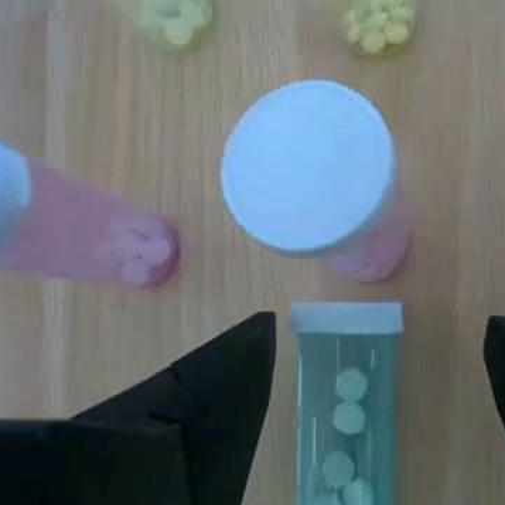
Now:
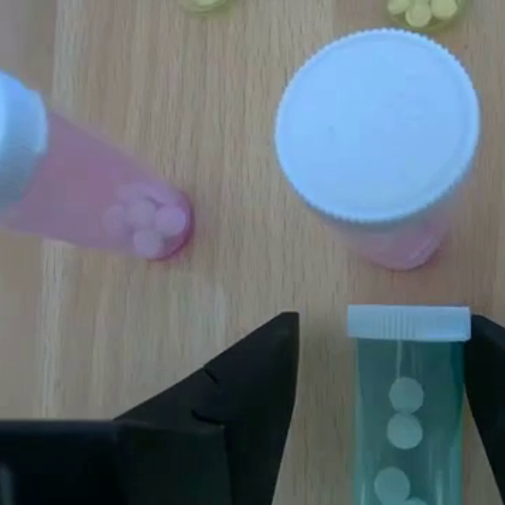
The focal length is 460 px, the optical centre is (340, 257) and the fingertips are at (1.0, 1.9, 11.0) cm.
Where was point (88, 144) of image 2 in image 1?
[73, 191]
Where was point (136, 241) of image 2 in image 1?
[125, 272]
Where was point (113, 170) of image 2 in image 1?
[100, 211]
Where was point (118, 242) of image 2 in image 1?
[109, 274]
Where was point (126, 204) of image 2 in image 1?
[114, 240]
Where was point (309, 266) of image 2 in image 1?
[286, 281]
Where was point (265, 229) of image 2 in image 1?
[245, 250]
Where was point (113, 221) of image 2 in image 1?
[103, 256]
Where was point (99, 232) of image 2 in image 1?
[91, 267]
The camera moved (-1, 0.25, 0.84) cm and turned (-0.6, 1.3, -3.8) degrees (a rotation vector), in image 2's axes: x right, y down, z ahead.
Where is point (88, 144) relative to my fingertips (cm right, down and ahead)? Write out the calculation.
In image 1: (73, 191)
Lens distortion: small
Without the rotation = (73, 191) rotated by (0.6, -1.3, 3.8) degrees = (64, 167)
Disparity in x = 64 − 88 = -24 px
Pixels from centre = 64 − 340 = -276 px
Depth = (focal length × move right − pixels from centre × move ahead) / disparity = (460 × (-1) − (-276) × 0.84) / (-24) = (-460 − (-231.84)) / (-24) = -228.16 / (-24) = 9.5 cm
Right of the camera = (x − centre x) × depth / focal length = (88 − 340) × 9.5 / 460 = -5.2 cm
Down from the camera = (y − centre y) × depth / focal length = (144 − 257) × 9.5 / 460 = -2.3 cm
From the fingertips = (right, down, depth) − fingertips = (-5.2, -2.3, 9.5) − (1.0, 1.9, 11.0) = (-6.2, -4.2, -1.5) cm
Between the fingers? no
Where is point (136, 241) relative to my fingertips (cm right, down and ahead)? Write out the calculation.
In image 1: (125, 272)
Lens distortion: small
Without the rotation = (125, 272) rotated by (0.6, -1.3, 3.8) degrees = (112, 253)
Disparity in x = 112 − 136 = -24 px
Pixels from centre = 112 − 340 = -228 px
Depth = (focal length × move right − pixels from centre × move ahead) / disparity = (460 × (-1) − (-228) × 0.84) / (-24) = (-460 − (-191.52)) / (-24) = -268.48 / (-24) = 11.2 cm
Right of the camera = (x − centre x) × depth / focal length = (136 − 340) × 11.2 / 460 = -5.0 cm
Down from the camera = (y − centre y) × depth / focal length = (241 − 257) × 11.2 / 460 = -0.4 cm
From the fingertips = (right, down, depth) − fingertips = (-5.0, -0.4, 11.2) − (1.0, 1.9, 11.0) = (-6.0, -2.3, 0.2) cm
Between the fingers? no
